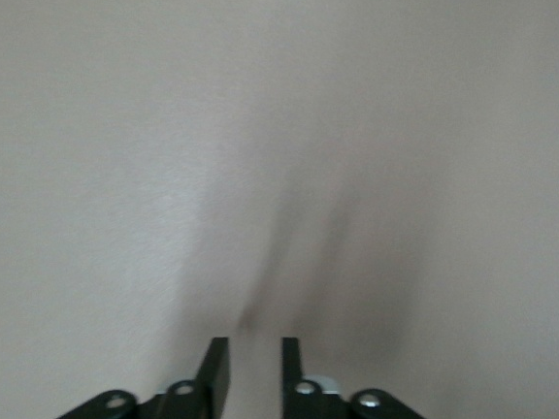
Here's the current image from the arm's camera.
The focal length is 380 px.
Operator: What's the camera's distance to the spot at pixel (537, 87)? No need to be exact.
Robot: The spot at pixel (537, 87) lies at roughly 22 cm from the camera.
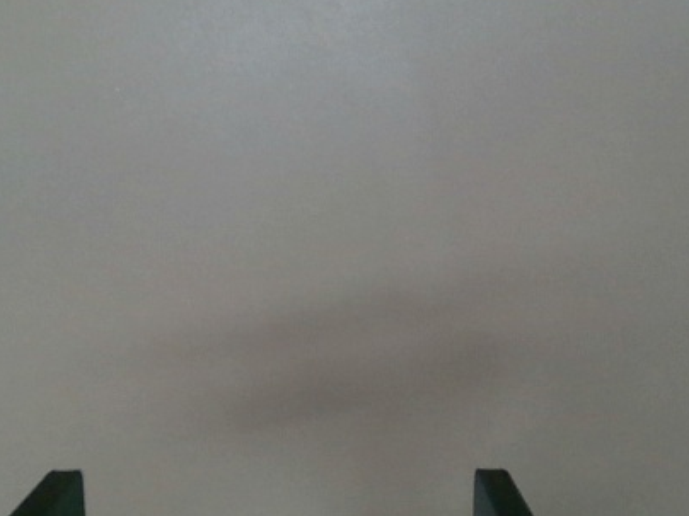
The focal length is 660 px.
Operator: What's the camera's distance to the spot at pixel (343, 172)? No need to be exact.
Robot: The spot at pixel (343, 172) lies at roughly 62 cm from the camera.
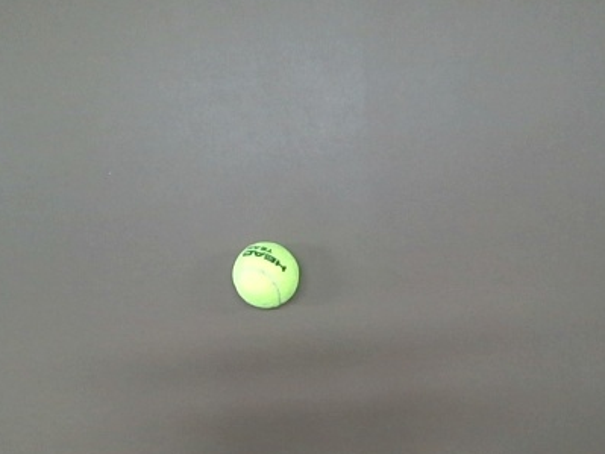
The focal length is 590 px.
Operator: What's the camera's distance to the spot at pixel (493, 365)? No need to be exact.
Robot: The spot at pixel (493, 365) lies at roughly 62 cm from the camera.
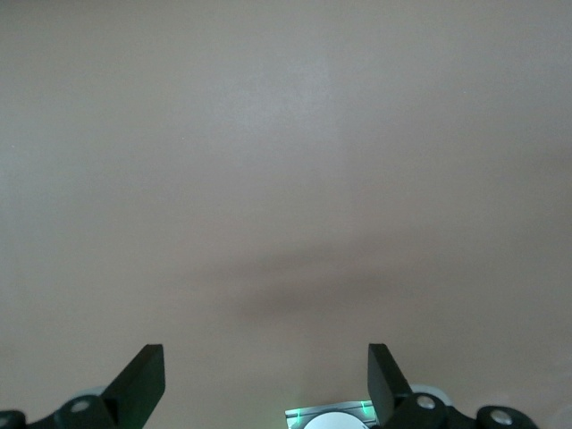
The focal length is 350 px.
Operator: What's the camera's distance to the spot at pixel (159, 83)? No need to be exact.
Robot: The spot at pixel (159, 83) lies at roughly 59 cm from the camera.
